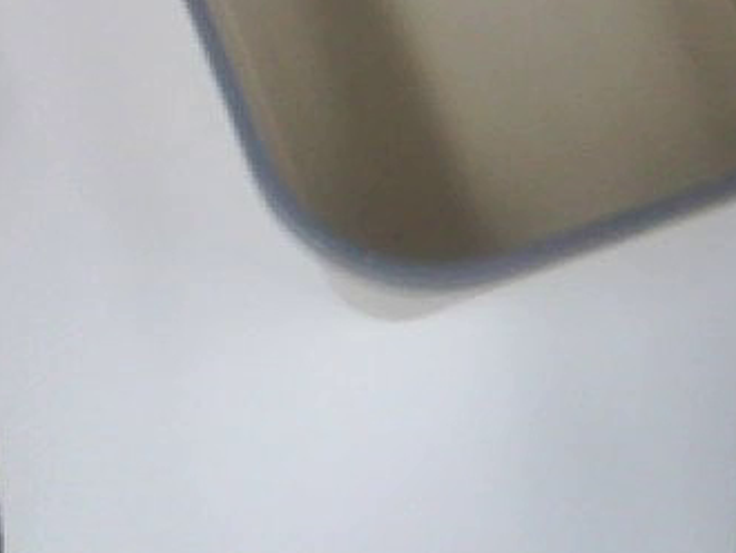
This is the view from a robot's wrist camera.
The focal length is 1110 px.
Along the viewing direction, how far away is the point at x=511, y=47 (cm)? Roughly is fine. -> 49 centimeters
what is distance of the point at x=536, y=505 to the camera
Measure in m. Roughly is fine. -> 0.45 meters
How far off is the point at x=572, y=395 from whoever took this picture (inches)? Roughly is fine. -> 18 inches
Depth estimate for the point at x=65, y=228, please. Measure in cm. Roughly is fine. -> 46 centimeters
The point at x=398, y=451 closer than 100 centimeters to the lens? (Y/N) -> Y
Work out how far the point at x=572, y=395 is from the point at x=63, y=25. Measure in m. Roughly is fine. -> 0.26 meters
